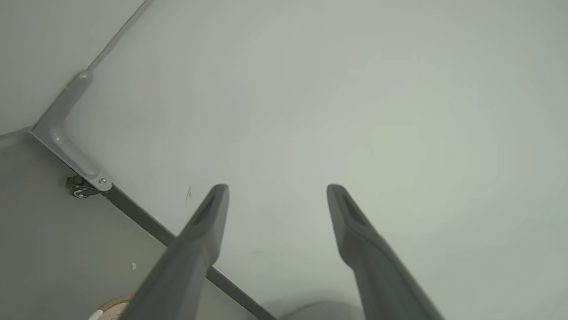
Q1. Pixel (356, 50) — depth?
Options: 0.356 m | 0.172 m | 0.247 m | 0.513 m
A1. 0.513 m

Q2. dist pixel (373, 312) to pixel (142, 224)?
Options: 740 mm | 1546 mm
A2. 740 mm

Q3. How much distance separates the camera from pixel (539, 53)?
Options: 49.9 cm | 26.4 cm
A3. 49.9 cm

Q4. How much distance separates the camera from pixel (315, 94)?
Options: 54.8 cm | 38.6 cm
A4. 54.8 cm

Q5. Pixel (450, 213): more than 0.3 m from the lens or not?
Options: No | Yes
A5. Yes

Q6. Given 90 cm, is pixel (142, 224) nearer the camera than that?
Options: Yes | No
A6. Yes

